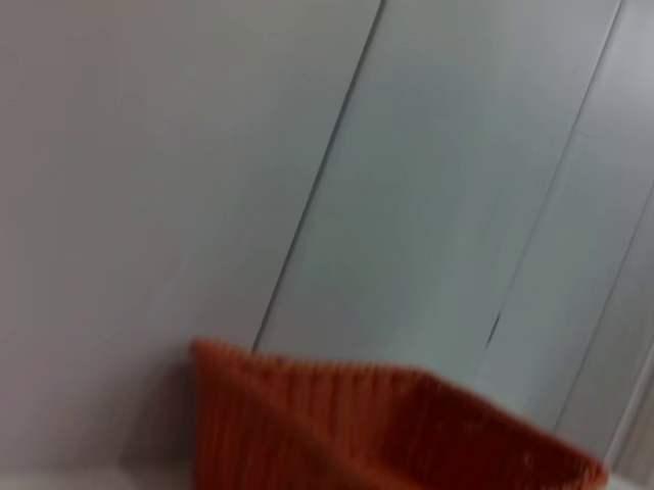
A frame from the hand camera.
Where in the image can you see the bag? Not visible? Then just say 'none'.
none

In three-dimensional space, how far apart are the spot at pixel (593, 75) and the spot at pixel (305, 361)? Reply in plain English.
I get 50.5 centimetres.

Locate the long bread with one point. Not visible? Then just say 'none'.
none

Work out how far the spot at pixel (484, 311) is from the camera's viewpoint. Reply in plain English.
It's roughly 70.9 centimetres from the lens.

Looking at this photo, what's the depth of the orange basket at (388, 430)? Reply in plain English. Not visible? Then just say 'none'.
Estimated at 57.1 centimetres.

